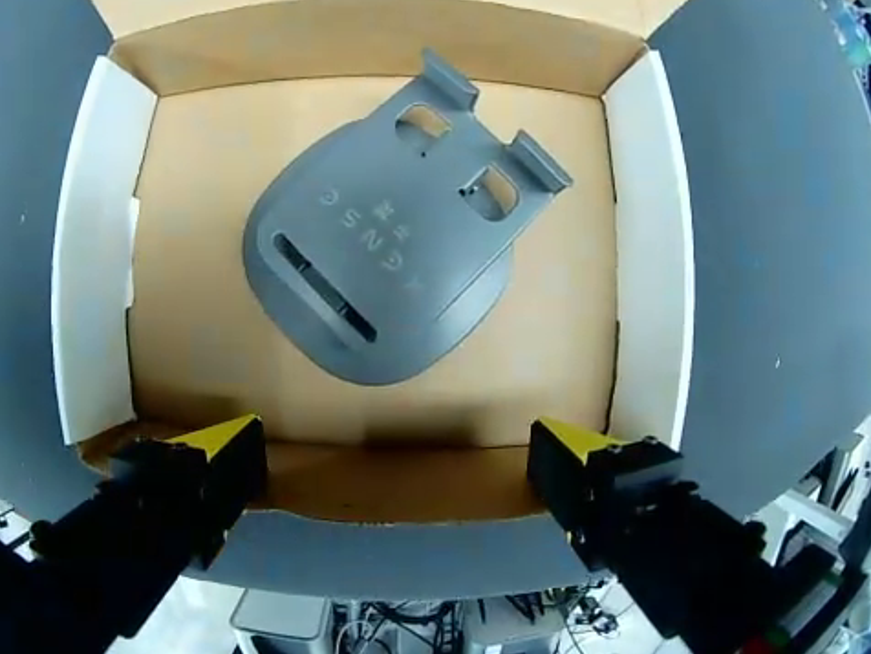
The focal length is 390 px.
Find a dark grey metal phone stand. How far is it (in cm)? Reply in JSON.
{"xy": [348, 277], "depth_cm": 11.2}
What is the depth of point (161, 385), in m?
0.128
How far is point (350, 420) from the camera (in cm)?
12.6
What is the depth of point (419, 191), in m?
0.112
